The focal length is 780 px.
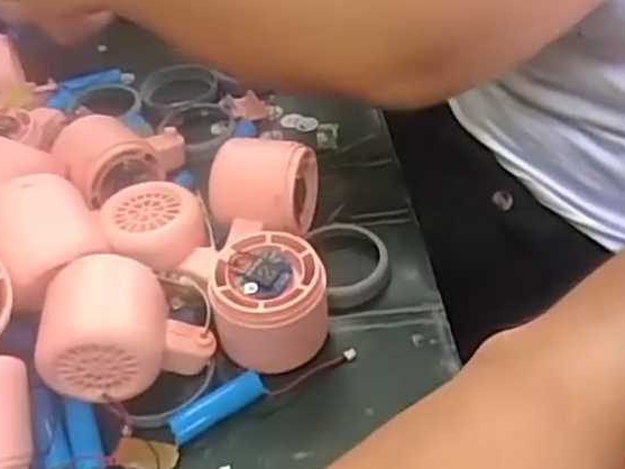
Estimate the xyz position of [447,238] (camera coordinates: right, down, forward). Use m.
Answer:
(0.120, 0.003, 0.700)

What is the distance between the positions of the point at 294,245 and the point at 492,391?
0.602ft

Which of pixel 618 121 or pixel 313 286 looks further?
pixel 618 121

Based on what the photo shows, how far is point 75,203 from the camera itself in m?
0.412

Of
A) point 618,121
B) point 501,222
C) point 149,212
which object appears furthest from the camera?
point 501,222

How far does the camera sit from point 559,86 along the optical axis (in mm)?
635

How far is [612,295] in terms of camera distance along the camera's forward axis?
0.933 ft

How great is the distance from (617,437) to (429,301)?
210 millimetres

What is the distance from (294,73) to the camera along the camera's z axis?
491 mm

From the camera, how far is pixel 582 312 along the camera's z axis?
27.1 centimetres

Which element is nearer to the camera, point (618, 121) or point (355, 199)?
point (355, 199)

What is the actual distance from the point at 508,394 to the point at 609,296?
0.253 ft

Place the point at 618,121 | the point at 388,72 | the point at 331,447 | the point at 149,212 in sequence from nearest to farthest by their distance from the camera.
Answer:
the point at 331,447
the point at 149,212
the point at 388,72
the point at 618,121

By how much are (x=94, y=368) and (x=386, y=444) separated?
0.604 ft

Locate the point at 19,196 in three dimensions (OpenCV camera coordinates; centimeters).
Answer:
(-14.7, -1.9, 39.1)

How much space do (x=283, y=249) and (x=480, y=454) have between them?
0.202 metres

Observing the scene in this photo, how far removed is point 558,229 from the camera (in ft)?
2.212

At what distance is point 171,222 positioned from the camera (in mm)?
424

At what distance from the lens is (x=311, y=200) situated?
0.477 m

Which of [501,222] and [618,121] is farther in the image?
[501,222]

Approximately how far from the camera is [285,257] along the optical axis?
1.308ft

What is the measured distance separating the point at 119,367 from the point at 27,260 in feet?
0.235

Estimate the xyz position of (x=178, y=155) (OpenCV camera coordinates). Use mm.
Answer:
(-89, -53, 521)
